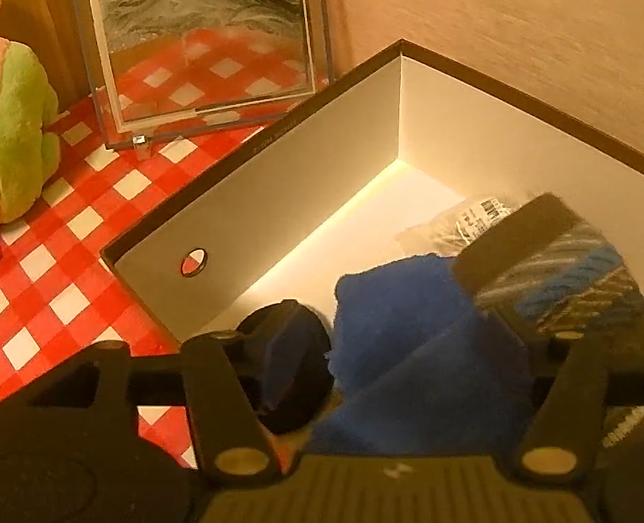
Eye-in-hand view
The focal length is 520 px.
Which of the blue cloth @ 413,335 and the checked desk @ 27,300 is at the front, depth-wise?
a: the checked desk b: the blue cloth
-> b
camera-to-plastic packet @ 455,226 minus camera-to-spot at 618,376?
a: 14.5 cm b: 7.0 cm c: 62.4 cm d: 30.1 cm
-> d
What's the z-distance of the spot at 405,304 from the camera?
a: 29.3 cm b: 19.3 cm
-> a
